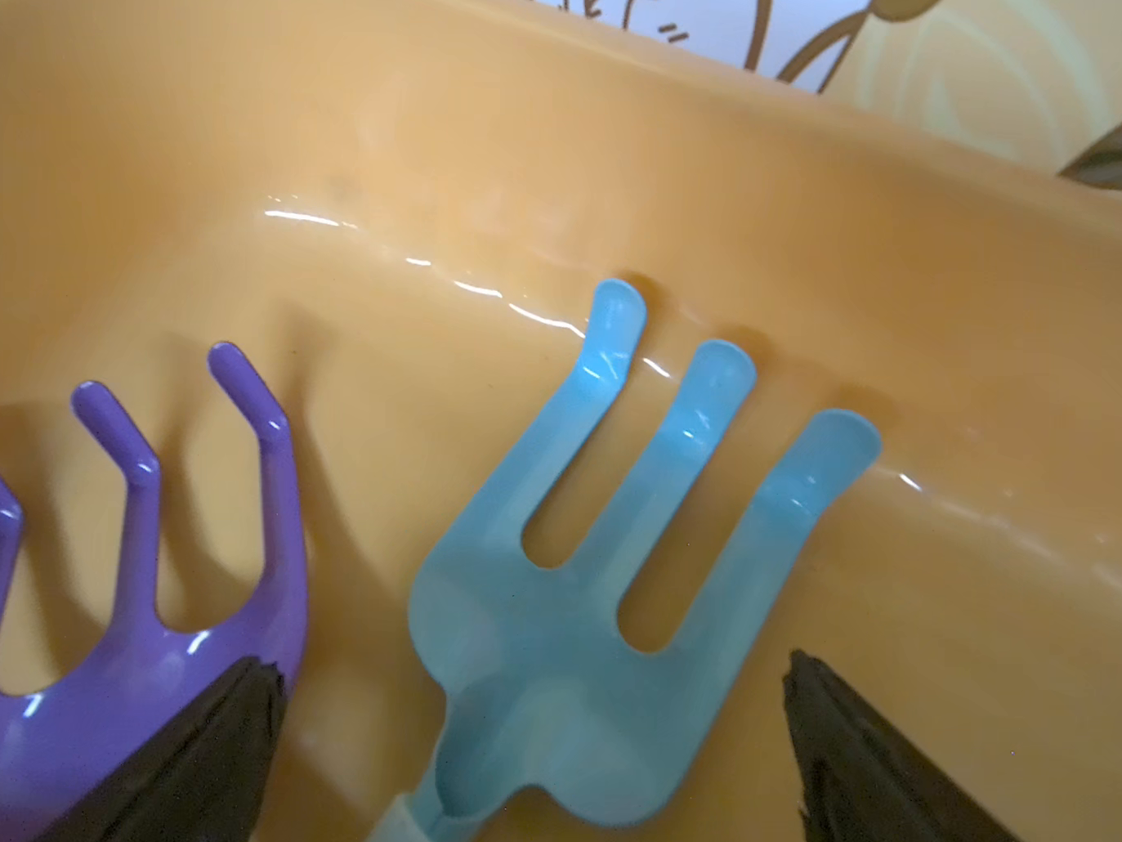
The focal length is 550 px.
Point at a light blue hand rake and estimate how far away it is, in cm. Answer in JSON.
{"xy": [578, 714], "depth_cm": 11.2}
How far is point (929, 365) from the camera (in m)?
0.122
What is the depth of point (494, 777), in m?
0.108
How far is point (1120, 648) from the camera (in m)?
0.118
